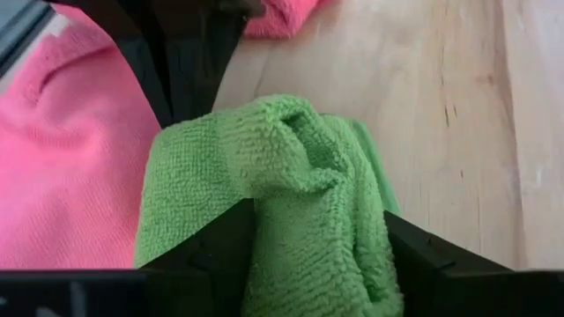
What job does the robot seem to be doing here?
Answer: Handling or folding cloths
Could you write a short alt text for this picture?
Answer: A green cloth is held up close to a robot's wrist camera, with pink fabric and a pale wooden surface behind it.
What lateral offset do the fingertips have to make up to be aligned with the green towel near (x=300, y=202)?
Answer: left: 4 millimetres
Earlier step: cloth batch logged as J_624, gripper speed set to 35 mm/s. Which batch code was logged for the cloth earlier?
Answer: The cloth batch was logged as J_624.
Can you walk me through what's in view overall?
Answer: A bunched-up green terry-like cloth fills the lower middle of the view, between dark gripper parts. Pink fabric lies to the left and along the top, near another dark, two-pronged piece. Underneath is a light wooden surface with visible grain.
